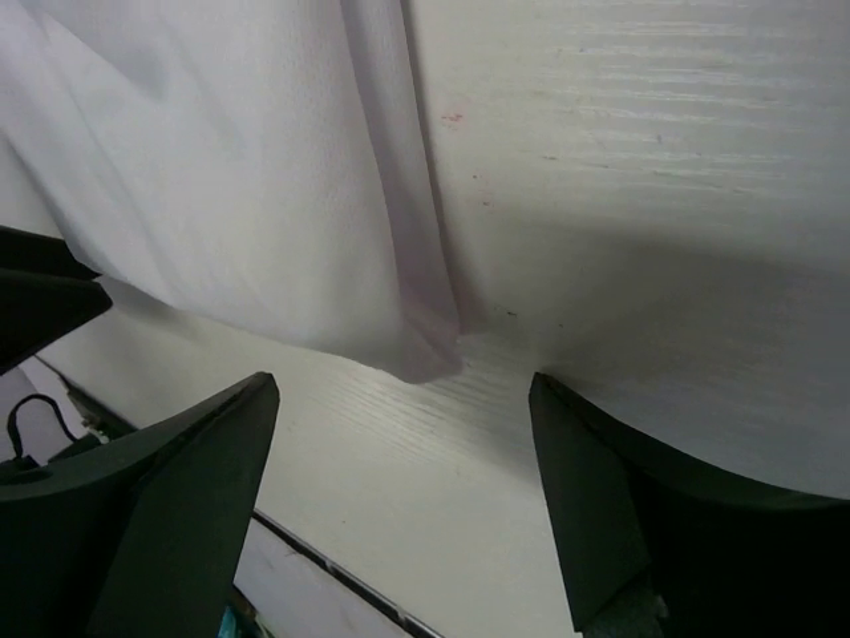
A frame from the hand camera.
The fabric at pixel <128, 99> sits 151 mm from the gripper's fingertips.
